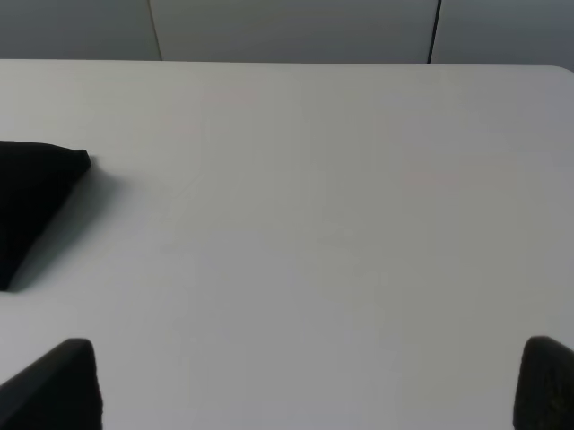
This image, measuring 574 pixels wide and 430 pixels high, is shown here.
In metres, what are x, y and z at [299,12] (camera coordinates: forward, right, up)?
(0.736, 0.013, 0.273)

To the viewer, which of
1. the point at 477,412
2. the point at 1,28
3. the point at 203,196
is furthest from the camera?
the point at 1,28

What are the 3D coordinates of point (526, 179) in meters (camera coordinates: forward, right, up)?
(0.526, 0.227, 0.035)

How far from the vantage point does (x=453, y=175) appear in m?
0.53

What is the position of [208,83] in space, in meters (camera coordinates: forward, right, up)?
(0.640, -0.094, 0.155)

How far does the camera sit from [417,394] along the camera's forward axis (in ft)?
1.26

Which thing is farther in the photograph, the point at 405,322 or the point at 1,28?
the point at 1,28

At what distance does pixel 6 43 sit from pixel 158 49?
0.744ft

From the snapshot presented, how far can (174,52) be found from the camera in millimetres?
781

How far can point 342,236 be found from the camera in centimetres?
48.0

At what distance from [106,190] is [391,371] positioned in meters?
0.31

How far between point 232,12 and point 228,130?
9.61 inches

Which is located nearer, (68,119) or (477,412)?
(477,412)

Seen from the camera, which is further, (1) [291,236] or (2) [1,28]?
(2) [1,28]

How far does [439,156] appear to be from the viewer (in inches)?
21.67

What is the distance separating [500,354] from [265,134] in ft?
1.01

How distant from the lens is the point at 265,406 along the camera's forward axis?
38.1 cm

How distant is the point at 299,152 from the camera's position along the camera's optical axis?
0.55m

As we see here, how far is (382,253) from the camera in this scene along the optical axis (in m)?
0.47

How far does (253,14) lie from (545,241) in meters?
0.48

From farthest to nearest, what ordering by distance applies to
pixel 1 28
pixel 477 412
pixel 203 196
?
1. pixel 1 28
2. pixel 203 196
3. pixel 477 412

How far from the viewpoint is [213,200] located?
1.684 ft

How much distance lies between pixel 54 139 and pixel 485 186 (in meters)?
0.44
